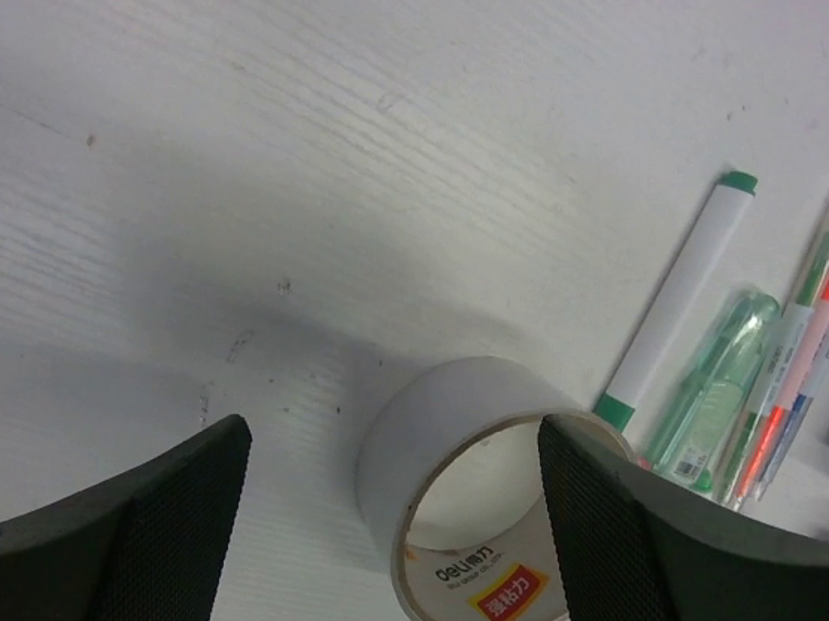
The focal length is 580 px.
hmm, the green pen at x=798, y=313... left of my hand or right?
Answer: right
How far should the end effector advance along its axis to be level with the green pen at x=798, y=313?
Answer: 3.6 inches
